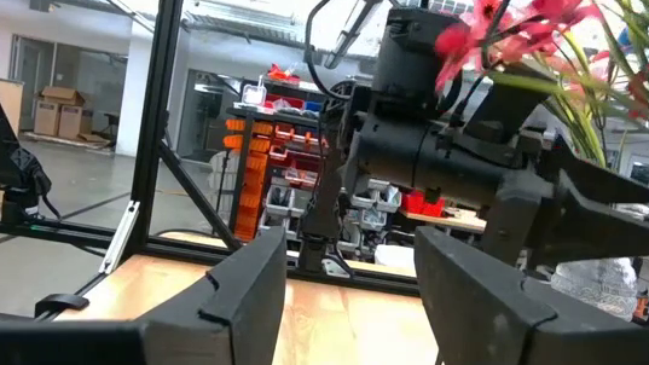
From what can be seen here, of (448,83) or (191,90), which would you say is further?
(191,90)

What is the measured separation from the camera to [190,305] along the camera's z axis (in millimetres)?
63

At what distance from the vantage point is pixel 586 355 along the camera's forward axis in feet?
0.160

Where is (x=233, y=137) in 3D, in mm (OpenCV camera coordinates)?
(-618, -309, 2638)

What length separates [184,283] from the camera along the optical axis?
2.253 feet

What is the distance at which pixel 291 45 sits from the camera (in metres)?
5.128

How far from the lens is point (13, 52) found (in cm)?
492.8

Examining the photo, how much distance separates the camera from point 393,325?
27.22 inches

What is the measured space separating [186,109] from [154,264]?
456.2cm

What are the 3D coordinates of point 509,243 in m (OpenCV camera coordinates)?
(0.097, 0.032, 0.210)

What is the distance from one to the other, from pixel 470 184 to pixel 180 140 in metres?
5.105

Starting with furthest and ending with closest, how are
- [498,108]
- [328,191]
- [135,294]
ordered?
[328,191], [135,294], [498,108]

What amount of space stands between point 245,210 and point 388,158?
2348 mm

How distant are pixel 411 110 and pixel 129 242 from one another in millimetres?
666

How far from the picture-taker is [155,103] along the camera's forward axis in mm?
739

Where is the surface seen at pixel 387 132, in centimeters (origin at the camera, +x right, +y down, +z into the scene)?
(4.7, -3.8, 30.0)

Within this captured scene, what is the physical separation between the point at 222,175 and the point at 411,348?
2.171 meters

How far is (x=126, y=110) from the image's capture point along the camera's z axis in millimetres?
5159

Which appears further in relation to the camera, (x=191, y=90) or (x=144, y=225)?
(x=191, y=90)

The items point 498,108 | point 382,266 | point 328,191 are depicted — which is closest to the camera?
point 498,108

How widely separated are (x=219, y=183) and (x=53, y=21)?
4.248 metres

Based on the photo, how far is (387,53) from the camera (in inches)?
11.46

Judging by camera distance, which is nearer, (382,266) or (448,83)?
(448,83)
